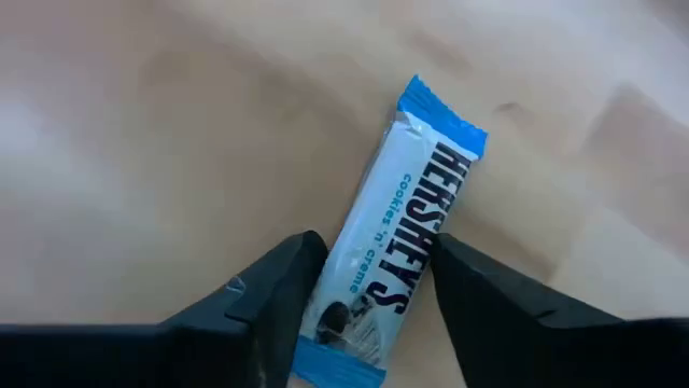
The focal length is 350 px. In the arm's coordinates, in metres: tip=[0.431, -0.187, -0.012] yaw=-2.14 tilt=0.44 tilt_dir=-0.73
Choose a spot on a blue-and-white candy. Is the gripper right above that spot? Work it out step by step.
Blue-and-white candy: at (404, 233)
Going straight down, the gripper lands at: (376, 251)
Offset right in the image ~ 0.005 m
Offset up in the image ~ 0.007 m
Image right, in the arm's axes = (cos(yaw), sin(yaw)) = (cos(-2.14), sin(-2.14)) = (-0.539, -0.842)
Image up, in the arm's axes = (-sin(yaw), cos(yaw)) = (0.842, -0.539)
Move = offset right * image right + offset up * image up = 0.005 * (-0.539, -0.842) + 0.007 * (0.842, -0.539) = (0.003, -0.008) m
New position = tip + move = (0.431, -0.187) + (0.003, -0.008) = (0.434, -0.195) m
Distance to move = sqrt(0.003**2 + (-0.008)**2) = 0.009 m
Lined up (within 0.02 m)? 0.009 < 0.02, so yes
